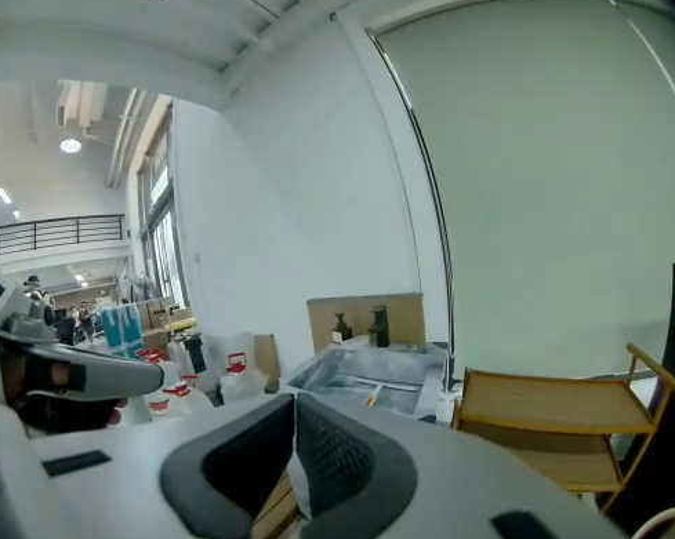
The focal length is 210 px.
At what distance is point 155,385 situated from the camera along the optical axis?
0.114 m

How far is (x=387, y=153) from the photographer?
0.883m

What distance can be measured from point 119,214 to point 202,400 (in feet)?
21.832

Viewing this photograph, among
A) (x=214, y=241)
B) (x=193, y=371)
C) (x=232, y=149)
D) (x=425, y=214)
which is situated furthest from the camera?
(x=214, y=241)

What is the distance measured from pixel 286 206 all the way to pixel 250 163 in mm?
487

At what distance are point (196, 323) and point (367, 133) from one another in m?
2.356

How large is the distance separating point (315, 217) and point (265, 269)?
0.490 meters

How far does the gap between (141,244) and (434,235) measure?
6154mm

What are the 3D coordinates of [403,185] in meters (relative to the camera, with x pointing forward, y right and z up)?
(0.847, 0.277, 0.348)

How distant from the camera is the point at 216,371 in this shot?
4.023 feet

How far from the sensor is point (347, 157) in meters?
0.974

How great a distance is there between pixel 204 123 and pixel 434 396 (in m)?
2.575

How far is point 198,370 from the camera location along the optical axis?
111.0cm

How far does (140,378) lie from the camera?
105 mm

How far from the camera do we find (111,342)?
1.270 m

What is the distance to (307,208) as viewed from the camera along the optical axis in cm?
110.6

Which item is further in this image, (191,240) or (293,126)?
(191,240)

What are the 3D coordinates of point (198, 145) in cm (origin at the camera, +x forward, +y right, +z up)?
(166.7, -132.2, 129.5)

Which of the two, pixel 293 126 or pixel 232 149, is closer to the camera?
pixel 293 126

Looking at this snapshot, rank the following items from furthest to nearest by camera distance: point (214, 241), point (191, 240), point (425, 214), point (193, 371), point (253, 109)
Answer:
point (191, 240) > point (214, 241) > point (253, 109) > point (193, 371) > point (425, 214)

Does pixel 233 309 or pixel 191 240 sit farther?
pixel 191 240

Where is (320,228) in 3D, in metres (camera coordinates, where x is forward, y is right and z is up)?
(1.074, -0.083, 0.215)

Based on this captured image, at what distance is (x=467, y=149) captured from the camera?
840mm
